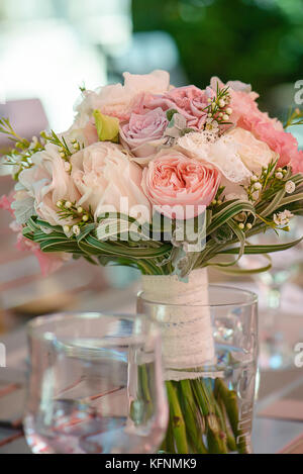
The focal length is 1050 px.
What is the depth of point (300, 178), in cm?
84.7
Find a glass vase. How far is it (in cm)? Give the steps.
Position in the image: (212, 380)
Edge pixels: (210, 285), (210, 453)
Apparent span = 453 - 285 = 168 px
Real span ~ 13.5 cm
Distance = focal length * real span / apparent span = 1050 * 13.5 / 168 = 84.4 cm
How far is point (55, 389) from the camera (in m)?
0.68
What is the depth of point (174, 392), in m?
0.83
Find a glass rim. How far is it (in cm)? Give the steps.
Position in the image: (92, 315)
Edge pixels: (26, 323), (160, 327)
Apparent span = sqrt((160 - 26)**2 + (327 - 323)**2) = 134 px
Real span ~ 9.1 cm
Distance = focal length * real span / apparent span = 1050 * 9.1 / 134 = 71.3 cm
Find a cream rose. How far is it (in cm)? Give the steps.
Position in the image: (230, 157)
Edge pixels: (180, 138), (266, 166)
Apparent span = sqrt((266 - 180)**2 + (166 - 138)**2) = 90 px
Real span ~ 7.0 cm
Distance = focal length * real span / apparent span = 1050 * 7.0 / 90 = 81.7 cm
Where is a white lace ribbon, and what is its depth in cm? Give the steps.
Position in the image: (182, 321)
Edge pixels: (175, 276), (191, 377)
Apparent span = sqrt((191 - 175)**2 + (377 - 276)**2) = 102 px
Real span ~ 8.3 cm
Distance = focal length * real span / apparent span = 1050 * 8.3 / 102 = 85.4 cm
